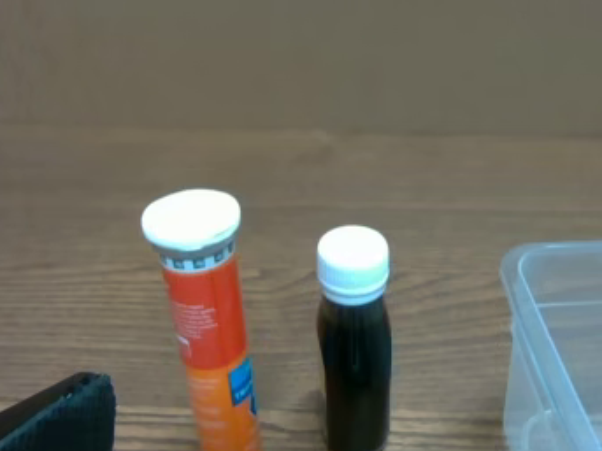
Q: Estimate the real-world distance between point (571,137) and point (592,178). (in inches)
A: approx. 3.7 inches
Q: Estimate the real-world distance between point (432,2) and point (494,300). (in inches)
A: approx. 12.2 inches
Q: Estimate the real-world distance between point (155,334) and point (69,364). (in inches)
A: approx. 1.9 inches
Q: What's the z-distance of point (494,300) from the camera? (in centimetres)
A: approx. 36.7 centimetres
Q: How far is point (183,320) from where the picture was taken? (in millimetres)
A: approx. 223 millimetres
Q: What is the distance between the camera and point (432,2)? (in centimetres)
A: approx. 52.7 centimetres
